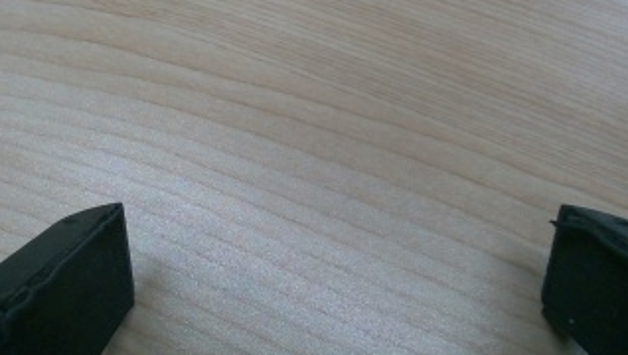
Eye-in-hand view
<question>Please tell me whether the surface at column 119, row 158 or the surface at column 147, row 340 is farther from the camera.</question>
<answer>The surface at column 119, row 158</answer>
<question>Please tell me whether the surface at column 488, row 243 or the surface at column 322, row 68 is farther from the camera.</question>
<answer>The surface at column 322, row 68</answer>
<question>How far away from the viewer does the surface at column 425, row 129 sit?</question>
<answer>123 mm</answer>
